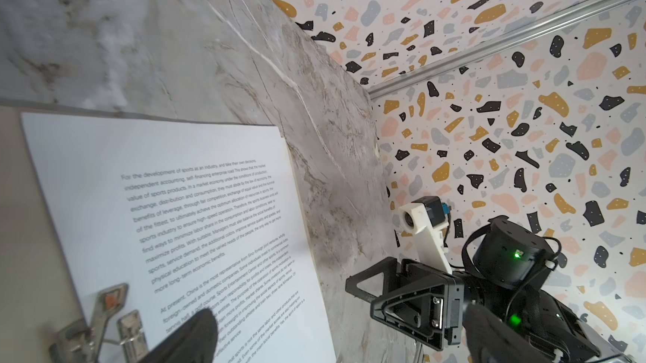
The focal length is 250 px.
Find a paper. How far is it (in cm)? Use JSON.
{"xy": [173, 200], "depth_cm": 18.6}
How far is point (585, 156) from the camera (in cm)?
62.5
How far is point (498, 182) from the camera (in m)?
0.695
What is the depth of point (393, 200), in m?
0.800
